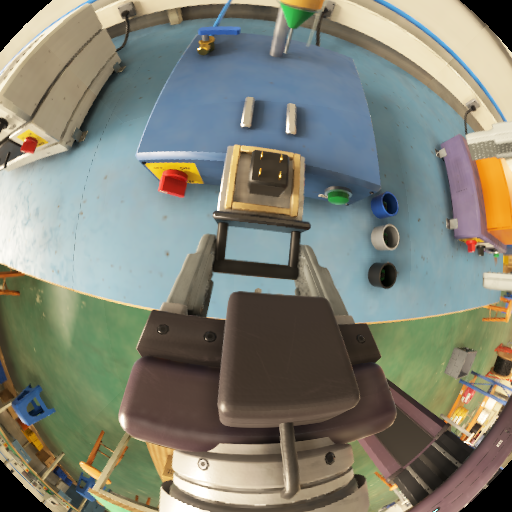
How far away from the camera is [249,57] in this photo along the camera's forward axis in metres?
0.172

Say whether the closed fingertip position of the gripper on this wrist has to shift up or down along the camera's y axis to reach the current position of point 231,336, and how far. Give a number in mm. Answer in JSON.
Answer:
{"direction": "down", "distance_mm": 20}

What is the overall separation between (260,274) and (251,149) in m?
0.103

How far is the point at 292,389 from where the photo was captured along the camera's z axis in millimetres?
33

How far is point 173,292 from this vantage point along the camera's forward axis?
0.091m

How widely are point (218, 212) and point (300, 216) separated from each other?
6.8 centimetres

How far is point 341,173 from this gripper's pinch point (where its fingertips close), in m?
0.123

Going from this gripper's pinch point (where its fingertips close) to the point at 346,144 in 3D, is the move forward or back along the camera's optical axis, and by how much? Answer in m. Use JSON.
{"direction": "forward", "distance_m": 0.022}

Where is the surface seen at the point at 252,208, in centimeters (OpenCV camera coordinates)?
(-0.3, -3.6, 14.8)

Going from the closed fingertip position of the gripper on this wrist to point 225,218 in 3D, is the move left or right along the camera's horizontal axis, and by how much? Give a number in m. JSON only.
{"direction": "left", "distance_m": 0.021}

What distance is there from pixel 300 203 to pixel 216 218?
0.072 m

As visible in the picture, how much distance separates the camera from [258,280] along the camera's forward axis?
10.24 inches

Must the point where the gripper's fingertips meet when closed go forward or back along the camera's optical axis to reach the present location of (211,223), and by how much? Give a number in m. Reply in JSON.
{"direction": "forward", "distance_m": 0.097}

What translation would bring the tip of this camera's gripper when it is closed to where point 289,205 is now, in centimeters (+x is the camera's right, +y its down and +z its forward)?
(2.7, -4.0, -0.2)

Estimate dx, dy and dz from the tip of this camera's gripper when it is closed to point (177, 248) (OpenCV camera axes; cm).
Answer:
(-10.6, -0.8, 9.3)

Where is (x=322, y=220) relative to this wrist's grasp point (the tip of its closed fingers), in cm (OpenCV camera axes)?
(9.5, -4.9, 11.1)

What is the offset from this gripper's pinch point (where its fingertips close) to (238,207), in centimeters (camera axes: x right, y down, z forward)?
(-1.4, -3.5, -1.1)

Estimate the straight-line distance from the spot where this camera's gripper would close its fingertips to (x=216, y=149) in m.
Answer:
0.108

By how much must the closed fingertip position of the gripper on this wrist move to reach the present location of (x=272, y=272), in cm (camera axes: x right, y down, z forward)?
(1.2, 1.4, -1.6)

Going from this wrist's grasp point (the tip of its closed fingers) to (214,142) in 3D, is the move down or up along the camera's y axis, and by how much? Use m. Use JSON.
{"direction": "up", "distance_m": 0.109}
